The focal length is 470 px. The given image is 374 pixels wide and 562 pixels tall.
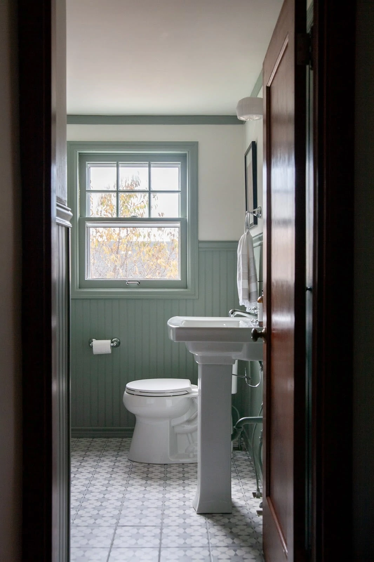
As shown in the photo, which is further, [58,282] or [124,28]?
[124,28]

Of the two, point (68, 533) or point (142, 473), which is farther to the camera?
point (142, 473)

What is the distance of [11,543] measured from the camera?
4.05 ft

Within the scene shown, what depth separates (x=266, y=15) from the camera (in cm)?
224

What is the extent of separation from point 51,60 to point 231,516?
2139 millimetres

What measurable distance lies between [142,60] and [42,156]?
1.66m

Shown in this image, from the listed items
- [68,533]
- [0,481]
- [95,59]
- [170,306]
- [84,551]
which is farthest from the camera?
[170,306]

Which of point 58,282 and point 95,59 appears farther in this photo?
point 95,59

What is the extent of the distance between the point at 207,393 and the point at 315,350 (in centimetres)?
116

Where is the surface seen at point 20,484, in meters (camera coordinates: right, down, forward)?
(-0.45, 0.55, 1.29)

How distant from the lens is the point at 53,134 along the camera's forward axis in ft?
4.45

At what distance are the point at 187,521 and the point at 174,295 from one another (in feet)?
5.43

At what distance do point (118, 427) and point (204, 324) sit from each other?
1275 millimetres

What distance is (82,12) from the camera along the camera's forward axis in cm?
219

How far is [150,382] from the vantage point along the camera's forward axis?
3189 millimetres

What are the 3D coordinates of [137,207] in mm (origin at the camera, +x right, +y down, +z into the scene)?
(-382, -572, 3682)

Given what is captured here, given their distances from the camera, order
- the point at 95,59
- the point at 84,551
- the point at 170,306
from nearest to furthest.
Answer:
the point at 84,551 → the point at 95,59 → the point at 170,306

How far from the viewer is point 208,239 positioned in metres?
3.59

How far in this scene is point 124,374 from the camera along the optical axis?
3582 millimetres

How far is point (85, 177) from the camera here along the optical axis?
3689 mm

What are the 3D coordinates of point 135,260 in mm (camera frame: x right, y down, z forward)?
(-398, -159, 3678)

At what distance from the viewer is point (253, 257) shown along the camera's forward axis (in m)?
2.78

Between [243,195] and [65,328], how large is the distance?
2275 millimetres
